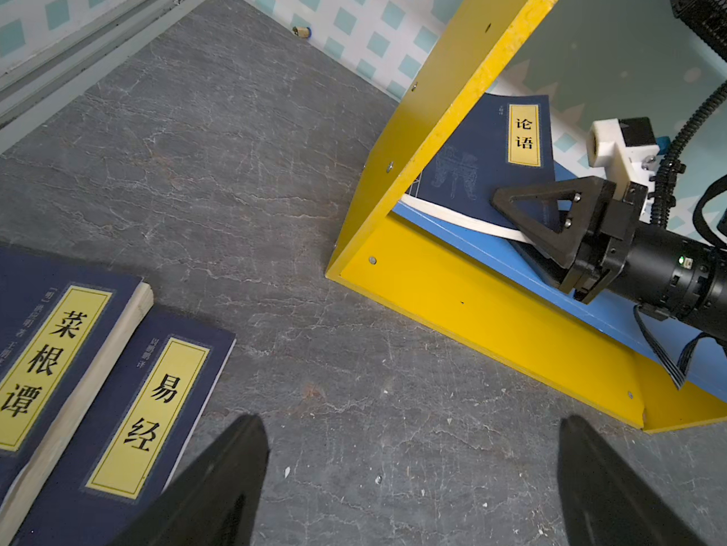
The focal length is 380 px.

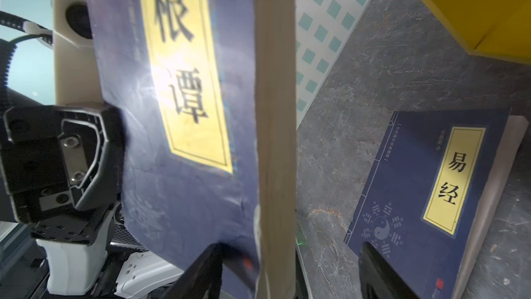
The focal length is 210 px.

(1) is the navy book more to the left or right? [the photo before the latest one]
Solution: Left.
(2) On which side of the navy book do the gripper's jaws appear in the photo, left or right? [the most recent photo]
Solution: Left.
